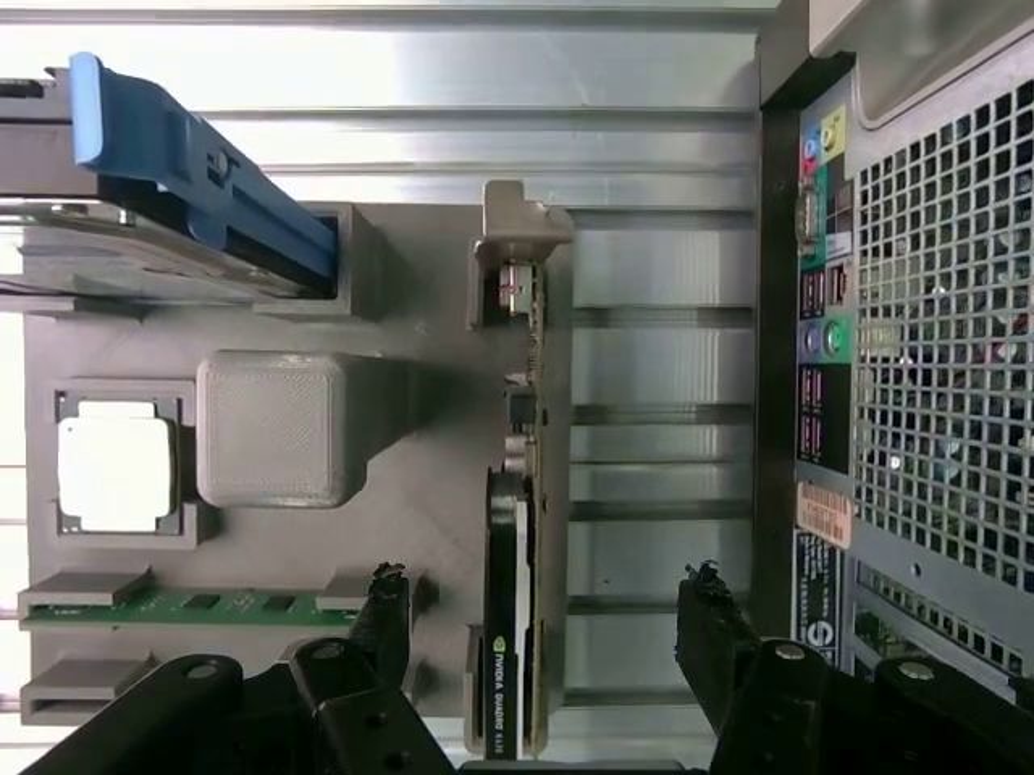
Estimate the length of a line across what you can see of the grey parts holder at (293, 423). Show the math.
True size ≈ 2.8 cm
Opposite edges: (304, 507), (307, 354)
Apparent size = √((307 - 304)² + (507 - 354)²) = 153 px
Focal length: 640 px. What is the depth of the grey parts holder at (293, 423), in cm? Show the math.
Depth = focal length × true size / apparent size = 640 × 2.8 / 153 = 11.7 cm
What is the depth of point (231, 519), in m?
0.253
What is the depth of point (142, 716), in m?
0.080
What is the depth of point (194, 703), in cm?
8.4
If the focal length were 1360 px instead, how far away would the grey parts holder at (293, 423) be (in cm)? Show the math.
Depth = focal length × true size / apparent size = 1360 × 2.8 / 153 = 24.9 cm
